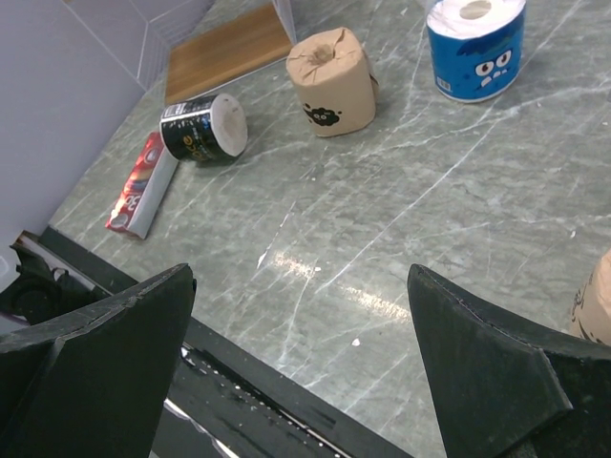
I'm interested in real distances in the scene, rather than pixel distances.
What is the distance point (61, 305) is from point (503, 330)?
1.998ft

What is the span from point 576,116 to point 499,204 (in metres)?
0.151

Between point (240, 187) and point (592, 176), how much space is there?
470 mm

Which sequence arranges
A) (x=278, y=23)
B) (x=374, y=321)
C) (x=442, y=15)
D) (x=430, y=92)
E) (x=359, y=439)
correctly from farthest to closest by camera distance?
(x=278, y=23) → (x=430, y=92) → (x=442, y=15) → (x=374, y=321) → (x=359, y=439)

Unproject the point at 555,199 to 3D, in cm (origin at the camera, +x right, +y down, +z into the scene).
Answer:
(27.6, -3.1, 42.3)

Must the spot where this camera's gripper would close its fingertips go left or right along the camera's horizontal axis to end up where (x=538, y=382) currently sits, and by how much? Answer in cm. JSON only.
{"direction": "right", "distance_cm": 4.3}

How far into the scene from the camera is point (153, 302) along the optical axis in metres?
0.113

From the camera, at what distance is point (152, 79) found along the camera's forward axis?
0.870m

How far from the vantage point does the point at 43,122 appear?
0.720m

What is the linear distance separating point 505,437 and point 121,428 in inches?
3.56

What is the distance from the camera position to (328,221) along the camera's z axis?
1.689 ft

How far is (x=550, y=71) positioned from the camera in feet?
1.636

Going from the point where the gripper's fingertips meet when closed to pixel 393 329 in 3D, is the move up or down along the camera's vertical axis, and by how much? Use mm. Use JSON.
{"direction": "down", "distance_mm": 97}

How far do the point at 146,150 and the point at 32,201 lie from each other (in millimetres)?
294

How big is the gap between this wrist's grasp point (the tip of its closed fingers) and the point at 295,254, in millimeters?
363

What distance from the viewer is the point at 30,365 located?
6.5cm

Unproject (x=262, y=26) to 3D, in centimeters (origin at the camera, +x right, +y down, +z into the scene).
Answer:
(-10.4, -41.2, 76.4)

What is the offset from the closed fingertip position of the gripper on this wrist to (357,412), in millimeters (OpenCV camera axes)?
(53, 180, 249)

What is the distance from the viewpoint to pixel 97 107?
79.2 centimetres

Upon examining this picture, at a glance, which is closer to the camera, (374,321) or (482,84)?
(374,321)

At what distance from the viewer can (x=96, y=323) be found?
8.6cm

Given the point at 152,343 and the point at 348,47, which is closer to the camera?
the point at 152,343

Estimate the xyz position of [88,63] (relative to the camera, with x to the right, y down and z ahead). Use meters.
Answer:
(-0.456, -0.332, 0.753)

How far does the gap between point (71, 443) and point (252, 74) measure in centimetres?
73.2

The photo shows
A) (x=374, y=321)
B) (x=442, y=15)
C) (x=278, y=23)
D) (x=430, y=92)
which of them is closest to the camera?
(x=374, y=321)

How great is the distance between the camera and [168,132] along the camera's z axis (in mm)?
587

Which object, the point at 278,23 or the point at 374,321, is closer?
the point at 374,321
